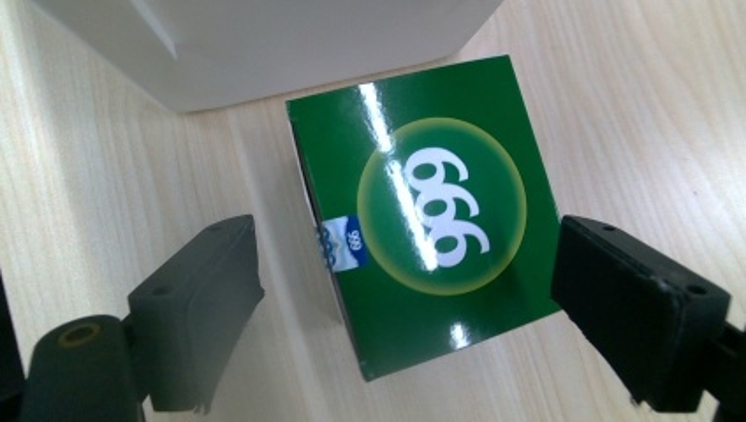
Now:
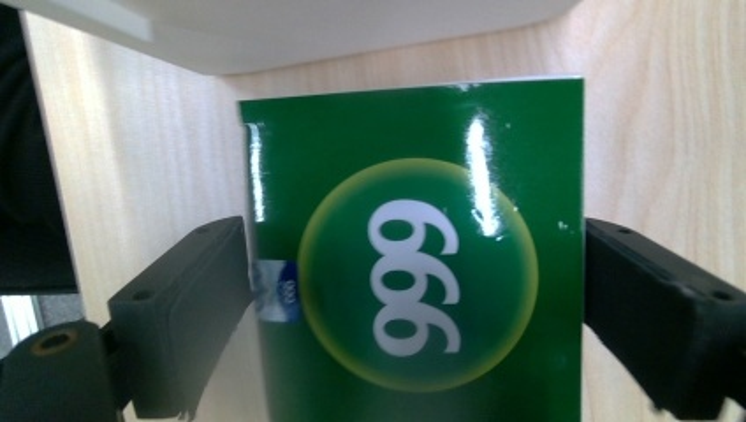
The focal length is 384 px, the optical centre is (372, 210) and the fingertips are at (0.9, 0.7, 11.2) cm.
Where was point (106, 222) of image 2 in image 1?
[58, 270]
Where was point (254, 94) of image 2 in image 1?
[220, 129]
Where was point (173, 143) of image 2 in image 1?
[138, 179]
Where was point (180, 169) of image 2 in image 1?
[147, 203]
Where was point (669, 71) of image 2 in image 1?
[529, 87]
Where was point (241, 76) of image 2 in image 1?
[206, 113]
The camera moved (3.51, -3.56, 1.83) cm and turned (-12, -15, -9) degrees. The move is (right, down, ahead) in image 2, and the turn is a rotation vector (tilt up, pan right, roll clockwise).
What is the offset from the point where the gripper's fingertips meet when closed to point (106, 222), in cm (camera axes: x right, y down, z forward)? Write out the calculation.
Same point in image 1: (58, 270)
Lens distortion: small
Corrected for the turn = (58, 270) rotated by (12, 15, 9) degrees = (200, 151)
Shift in x = 200 - 106 = 94 px
Pixels from centre = 200 - 372 = -172 px
Depth = (focal length · move right - pixels from centre · move ahead) / shift = (384 · 3.51 - (-172) · 1.83) / 94 = (1347.84 - (-314.76)) / 94 = 1662.6 / 94 = 17.7 cm
Right of the camera = (x - centre x) · depth / focal length = (106 - 372) · 17.7 / 384 = -12.3 cm
Down from the camera = (y - centre y) · depth / focal length = (222 - 210) · 17.7 / 384 = 0.6 cm
Offset = (right, down, depth) - fingertips = (-12.3, 0.6, 17.7) - (0.9, 0.7, 11.2) = (-13.2, -0.1, 6.5) cm
Between the fingers? no
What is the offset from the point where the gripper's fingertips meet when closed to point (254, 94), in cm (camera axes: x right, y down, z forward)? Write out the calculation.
Same point in image 1: (220, 129)
Lens distortion: small
Corrected for the turn = (220, 129) rotated by (12, 15, 9) degrees = (341, 32)
Shift in x = 341 - 254 = 87 px
Pixels from centre = 341 - 372 = -31 px
Depth = (focal length · move right - pixels from centre · move ahead) / shift = (384 · 3.51 - (-31) · 1.83) / 87 = (1347.84 - (-56.73)) / 87 = 1404.57 / 87 = 16.1 cm
Right of the camera = (x - centre x) · depth / focal length = (254 - 372) · 16.1 / 384 = -4.9 cm
Down from the camera = (y - centre y) · depth / focal length = (94 - 210) · 16.1 / 384 = -4.9 cm
Offset = (right, down, depth) - fingertips = (-4.9, -4.9, 16.1) - (0.9, 0.7, 11.2) = (-5.8, -5.6, 4.9) cm
Between the fingers? no
